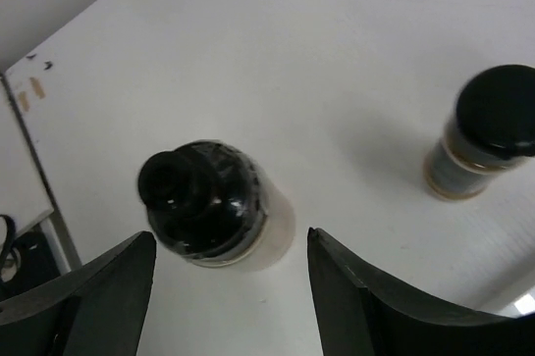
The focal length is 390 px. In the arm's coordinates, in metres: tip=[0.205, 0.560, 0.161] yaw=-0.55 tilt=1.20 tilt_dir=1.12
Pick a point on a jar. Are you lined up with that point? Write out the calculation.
Jar: pixel (501, 126)
Spot straight below the gripper: (256, 253)
Error right in the picture: about 0.108 m
Error up in the picture: about 0.044 m
Picture right, in the arm's axes = (cos(yaw), sin(yaw)) = (cos(-0.55), sin(-0.55)) = (0.853, -0.523)
Picture up, in the arm's axes = (-sin(yaw), cos(yaw)) = (0.523, 0.853)
Move = error right * picture right + error up * picture up = 0.108 * (0.853, -0.523) + 0.044 * (0.523, 0.853) = (0.115, -0.019) m
New position = tip + move = (0.205, 0.560) + (0.115, -0.019) = (0.320, 0.541) m
Length of the move = sqrt(0.115^2 + (-0.019)^2) = 0.117 m
Lined up (within 0.02 m)? 0.117 >= 0.02, so no
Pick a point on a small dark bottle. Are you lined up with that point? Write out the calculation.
Small dark bottle: pixel (204, 192)
Spot straight below the gripper: (256, 253)
Error right in the picture: about -0.011 m
Error up in the picture: about 0.019 m
Picture right, in the arm's axes = (cos(yaw), sin(yaw)) = (cos(-0.55), sin(-0.55)) = (0.853, -0.523)
Picture up, in the arm's axes = (-sin(yaw), cos(yaw)) = (0.523, 0.853)
Move = error right * picture right + error up * picture up = -0.011 * (0.853, -0.523) + 0.019 * (0.523, 0.853) = (0.001, 0.022) m
New position = tip + move = (0.205, 0.560) + (0.001, 0.022) = (0.206, 0.582) m
Length of the move = sqrt(0.001^2 + 0.022^2) = 0.022 m
Lined up (within 0.02 m)? 0.022 >= 0.02, so no
